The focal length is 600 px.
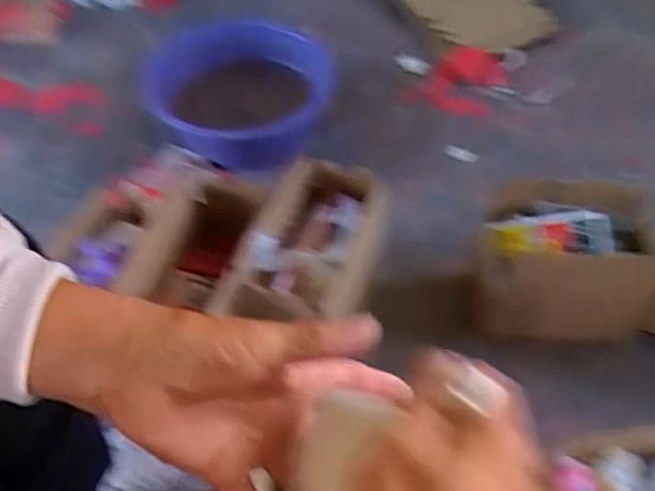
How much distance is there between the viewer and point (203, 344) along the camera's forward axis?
10.42 inches

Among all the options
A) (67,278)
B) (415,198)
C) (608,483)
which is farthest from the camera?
(415,198)

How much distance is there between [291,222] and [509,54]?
27.37 inches

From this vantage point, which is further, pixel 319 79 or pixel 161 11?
pixel 161 11

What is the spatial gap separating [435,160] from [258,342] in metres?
0.806

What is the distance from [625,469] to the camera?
1.762ft

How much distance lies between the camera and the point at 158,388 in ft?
0.880

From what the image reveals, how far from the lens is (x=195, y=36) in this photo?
3.736 feet

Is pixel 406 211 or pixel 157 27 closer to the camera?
pixel 406 211

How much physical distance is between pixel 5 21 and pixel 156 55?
307 mm

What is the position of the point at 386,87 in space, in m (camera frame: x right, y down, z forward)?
(0.111, -0.294, 1.119)

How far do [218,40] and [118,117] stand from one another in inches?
9.29

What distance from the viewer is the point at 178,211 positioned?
796mm

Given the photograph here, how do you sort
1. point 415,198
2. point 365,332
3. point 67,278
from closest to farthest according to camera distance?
point 365,332
point 67,278
point 415,198

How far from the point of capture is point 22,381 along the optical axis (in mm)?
278

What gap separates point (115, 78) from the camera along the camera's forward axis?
3.721ft

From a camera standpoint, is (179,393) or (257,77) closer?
(179,393)

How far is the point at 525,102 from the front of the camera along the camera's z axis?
1.099 m

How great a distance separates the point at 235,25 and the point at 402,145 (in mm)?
381

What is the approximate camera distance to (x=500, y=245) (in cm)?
72.1

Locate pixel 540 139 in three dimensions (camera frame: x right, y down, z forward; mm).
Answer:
(362, -180, 1004)

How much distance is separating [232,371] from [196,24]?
1.026 m

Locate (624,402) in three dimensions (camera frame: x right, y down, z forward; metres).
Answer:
(0.379, 0.200, 0.745)
